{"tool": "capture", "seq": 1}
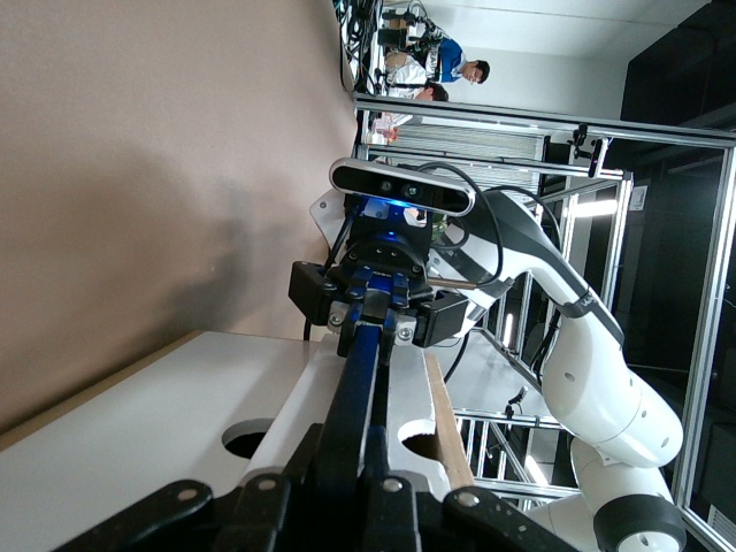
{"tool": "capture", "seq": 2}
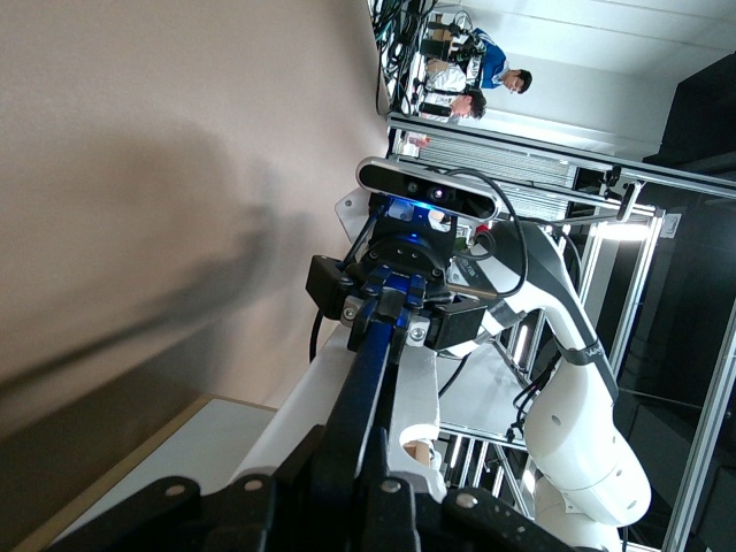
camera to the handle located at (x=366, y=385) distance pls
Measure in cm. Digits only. 16.7
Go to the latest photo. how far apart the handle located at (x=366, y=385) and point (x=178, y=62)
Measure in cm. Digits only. 21.8
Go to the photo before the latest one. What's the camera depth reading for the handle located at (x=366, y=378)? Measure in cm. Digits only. 17.4
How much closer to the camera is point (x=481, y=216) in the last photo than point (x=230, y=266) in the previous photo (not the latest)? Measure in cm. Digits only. 12.9
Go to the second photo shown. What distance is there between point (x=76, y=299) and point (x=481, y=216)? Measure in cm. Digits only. 25.3
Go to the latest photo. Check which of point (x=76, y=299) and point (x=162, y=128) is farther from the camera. point (x=162, y=128)
